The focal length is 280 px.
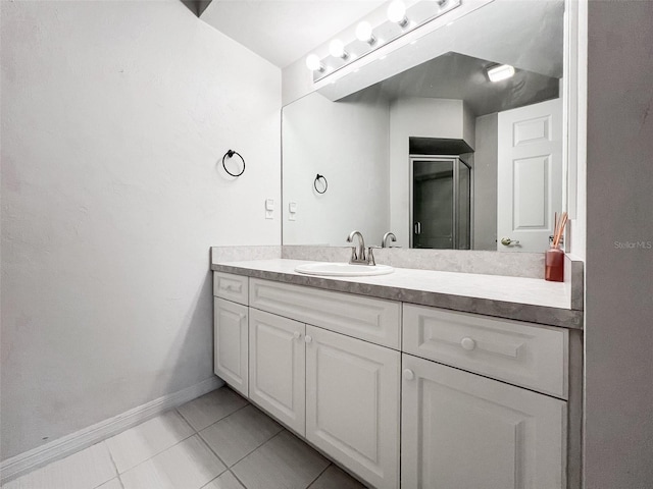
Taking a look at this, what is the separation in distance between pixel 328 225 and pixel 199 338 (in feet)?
3.43

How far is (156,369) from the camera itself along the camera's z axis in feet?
4.83

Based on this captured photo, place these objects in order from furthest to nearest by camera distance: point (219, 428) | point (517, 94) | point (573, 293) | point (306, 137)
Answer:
point (306, 137)
point (219, 428)
point (517, 94)
point (573, 293)

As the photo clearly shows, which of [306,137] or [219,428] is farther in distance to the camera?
[306,137]

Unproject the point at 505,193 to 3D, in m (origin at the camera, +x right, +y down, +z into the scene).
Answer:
(0.77, -0.22, 1.20)

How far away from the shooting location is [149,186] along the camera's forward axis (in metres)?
1.42

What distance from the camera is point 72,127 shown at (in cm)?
120

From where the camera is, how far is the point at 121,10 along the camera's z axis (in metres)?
1.32

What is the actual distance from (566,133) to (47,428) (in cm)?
236

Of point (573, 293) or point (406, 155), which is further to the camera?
point (406, 155)

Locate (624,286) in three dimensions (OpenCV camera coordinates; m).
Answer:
(0.55, 0.08, 0.51)

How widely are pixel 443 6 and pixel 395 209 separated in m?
0.97

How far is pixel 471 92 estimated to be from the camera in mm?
1275

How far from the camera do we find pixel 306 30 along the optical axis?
66.9 inches

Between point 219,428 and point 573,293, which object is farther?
point 219,428

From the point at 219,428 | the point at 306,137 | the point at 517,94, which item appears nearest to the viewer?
the point at 517,94

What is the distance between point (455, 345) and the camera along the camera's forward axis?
76 centimetres

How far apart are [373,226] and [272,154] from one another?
3.08ft

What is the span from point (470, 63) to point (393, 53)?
1.40 ft

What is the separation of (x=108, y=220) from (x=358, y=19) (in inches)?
67.8

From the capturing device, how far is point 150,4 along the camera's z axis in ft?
4.65

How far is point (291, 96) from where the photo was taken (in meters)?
2.02

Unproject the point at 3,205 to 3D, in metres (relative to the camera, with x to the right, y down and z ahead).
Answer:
(-1.22, -0.15, 1.05)
